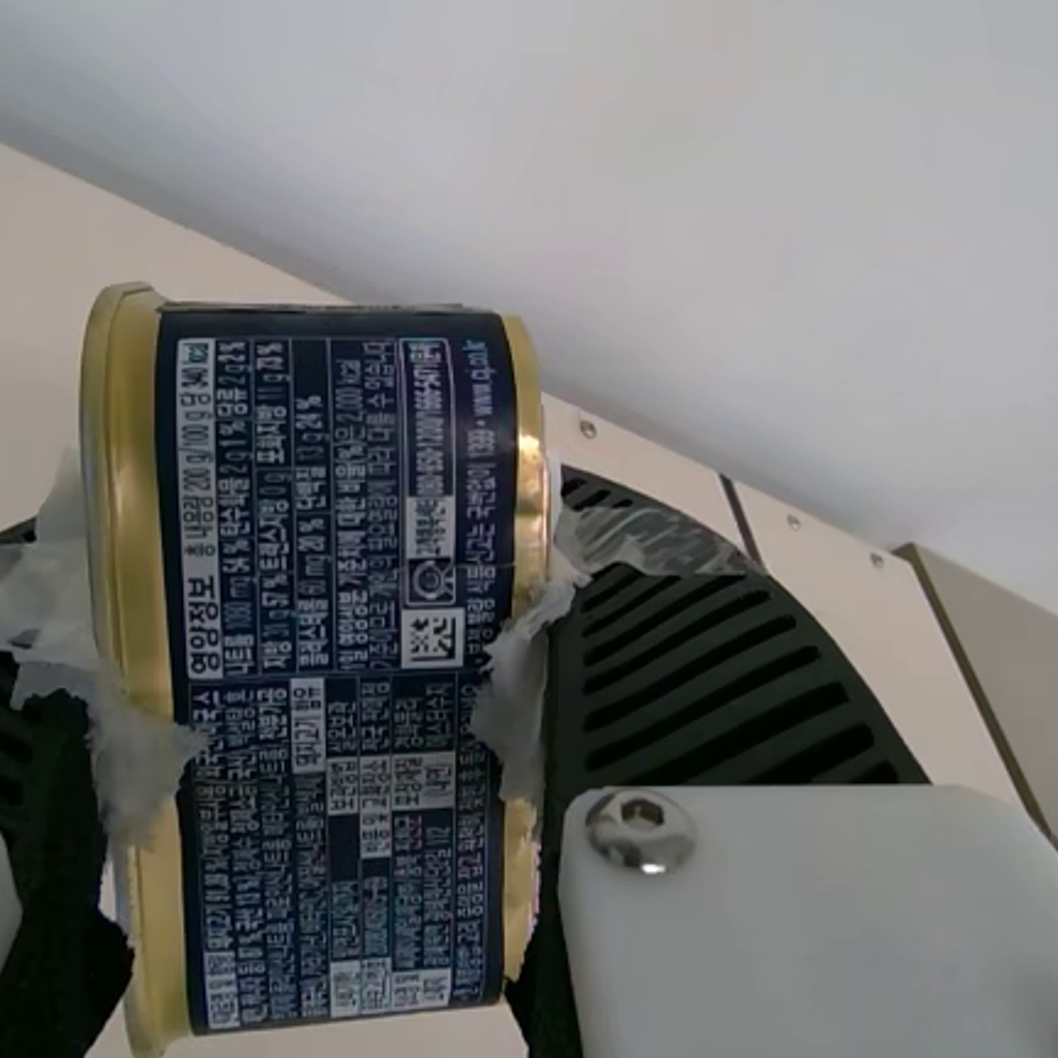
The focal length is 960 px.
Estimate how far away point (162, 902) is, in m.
0.10
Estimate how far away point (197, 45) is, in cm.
42.3
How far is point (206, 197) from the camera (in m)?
0.49
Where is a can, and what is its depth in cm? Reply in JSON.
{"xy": [307, 537], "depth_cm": 9.8}
